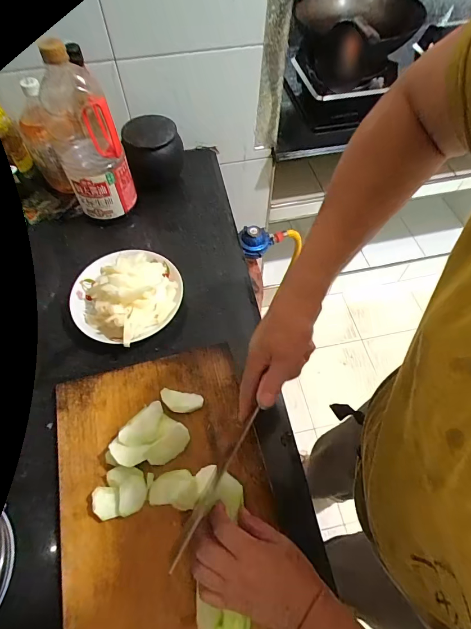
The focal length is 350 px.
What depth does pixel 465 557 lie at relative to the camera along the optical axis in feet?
0.606

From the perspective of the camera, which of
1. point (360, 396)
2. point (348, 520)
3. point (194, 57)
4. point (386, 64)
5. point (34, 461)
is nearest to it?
point (34, 461)

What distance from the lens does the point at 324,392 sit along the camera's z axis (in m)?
1.271

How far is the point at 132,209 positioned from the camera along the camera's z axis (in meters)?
0.706

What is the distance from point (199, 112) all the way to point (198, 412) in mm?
611

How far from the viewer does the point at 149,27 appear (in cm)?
90.2

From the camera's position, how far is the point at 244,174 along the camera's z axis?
90.6 cm

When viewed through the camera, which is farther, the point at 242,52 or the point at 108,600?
the point at 242,52

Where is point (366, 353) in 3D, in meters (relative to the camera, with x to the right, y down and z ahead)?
(0.502, 0.148, 1.360)

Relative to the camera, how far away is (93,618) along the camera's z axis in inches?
15.29

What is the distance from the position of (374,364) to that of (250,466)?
39.34 inches

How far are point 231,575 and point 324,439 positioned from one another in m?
0.513

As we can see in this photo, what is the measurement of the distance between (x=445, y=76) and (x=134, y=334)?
47.2 centimetres

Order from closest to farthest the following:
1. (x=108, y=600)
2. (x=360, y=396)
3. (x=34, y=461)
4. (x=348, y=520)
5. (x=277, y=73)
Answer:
1. (x=108, y=600)
2. (x=34, y=461)
3. (x=277, y=73)
4. (x=348, y=520)
5. (x=360, y=396)

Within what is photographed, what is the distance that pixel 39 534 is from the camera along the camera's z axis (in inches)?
17.91

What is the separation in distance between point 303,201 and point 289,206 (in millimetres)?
42

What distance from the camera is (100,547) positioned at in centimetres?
42.3

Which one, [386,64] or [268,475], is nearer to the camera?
[268,475]

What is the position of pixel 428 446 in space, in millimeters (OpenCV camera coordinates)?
(124, 85, 227)

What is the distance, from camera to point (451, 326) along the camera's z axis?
212mm

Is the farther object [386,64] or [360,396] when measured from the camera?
[360,396]

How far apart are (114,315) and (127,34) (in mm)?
876

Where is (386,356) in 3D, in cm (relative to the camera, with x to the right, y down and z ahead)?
(57.6, 16.1, 134.5)
